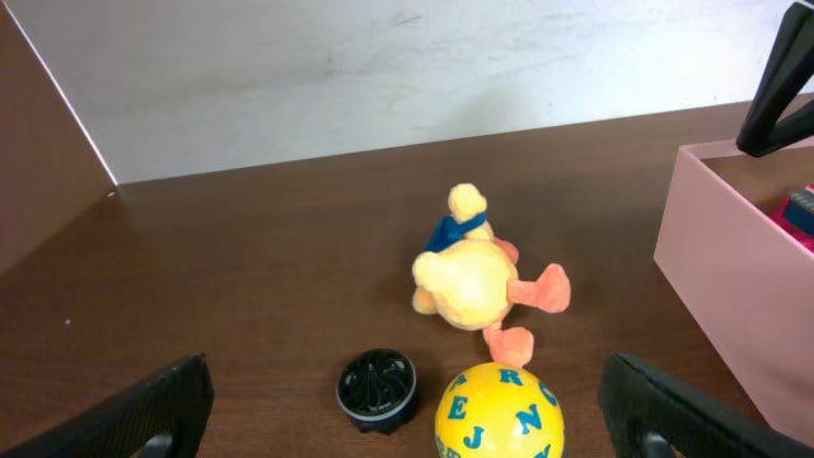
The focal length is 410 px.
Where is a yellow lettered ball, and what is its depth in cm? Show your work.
Position in the image: (499, 415)
Opposite edges: (438, 410), (560, 410)
Apparent span = 560 - 438 = 122 px
Physical span ≈ 6.4 cm
Distance from the camera = focal length × physical span / apparent span = 410 × 6.4 / 122 = 21.5 cm
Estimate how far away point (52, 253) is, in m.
0.524
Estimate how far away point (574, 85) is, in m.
0.564
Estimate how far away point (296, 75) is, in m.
0.575
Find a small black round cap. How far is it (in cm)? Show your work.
Position in the image: (377, 395)
Opposite edges: (377, 349), (377, 430)
Apparent span = 430 - 349 = 81 px
Physical span ≈ 5.2 cm
Distance from the camera = focal length × physical span / apparent span = 410 × 5.2 / 81 = 26.3 cm
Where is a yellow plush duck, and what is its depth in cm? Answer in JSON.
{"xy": [471, 288], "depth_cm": 28.5}
